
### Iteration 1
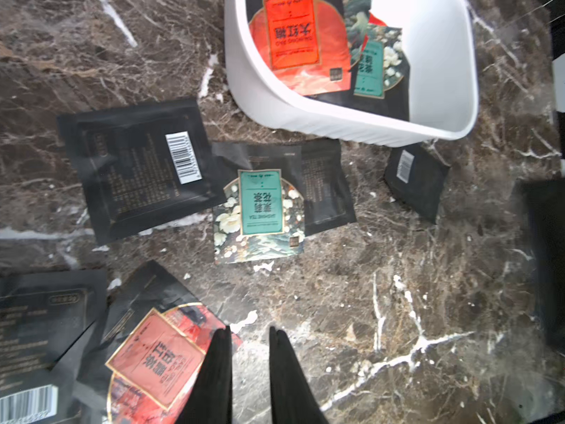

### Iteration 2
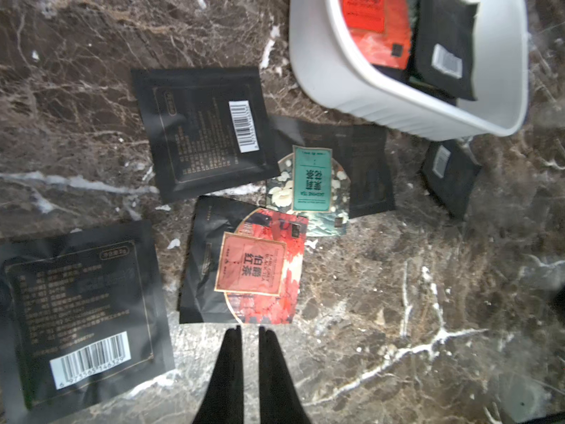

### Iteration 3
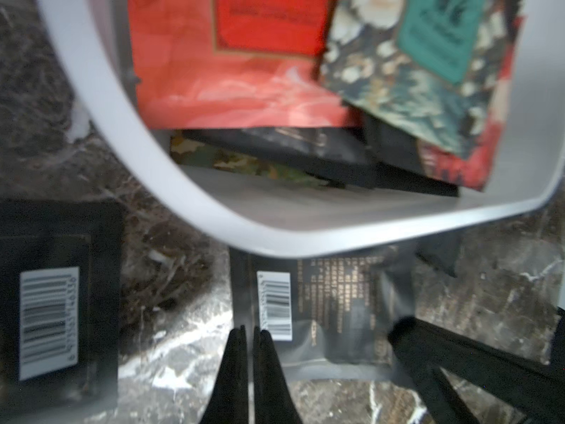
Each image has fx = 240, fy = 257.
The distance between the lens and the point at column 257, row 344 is 8.4 centimetres.
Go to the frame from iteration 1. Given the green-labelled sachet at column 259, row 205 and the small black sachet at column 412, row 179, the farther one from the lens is the small black sachet.
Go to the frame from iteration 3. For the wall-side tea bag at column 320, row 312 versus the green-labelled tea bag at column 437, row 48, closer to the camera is the green-labelled tea bag.
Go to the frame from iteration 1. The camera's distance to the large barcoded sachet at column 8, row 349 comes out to 11.2 centimetres.
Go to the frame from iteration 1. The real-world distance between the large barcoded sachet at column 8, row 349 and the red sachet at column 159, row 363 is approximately 7.8 centimetres.
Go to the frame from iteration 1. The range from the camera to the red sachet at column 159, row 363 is 14.9 centimetres.
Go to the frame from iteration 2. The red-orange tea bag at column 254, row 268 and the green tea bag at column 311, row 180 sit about 8.0 centimetres from each other.
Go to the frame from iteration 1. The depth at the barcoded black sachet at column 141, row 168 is 15.0 centimetres.
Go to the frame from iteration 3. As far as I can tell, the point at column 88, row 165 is 8.0 centimetres from the camera.
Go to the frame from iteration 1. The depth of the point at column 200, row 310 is 16.6 centimetres.
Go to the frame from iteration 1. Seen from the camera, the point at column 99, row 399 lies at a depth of 13.2 centimetres.
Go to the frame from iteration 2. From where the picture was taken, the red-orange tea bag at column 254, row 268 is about 17.0 centimetres away.
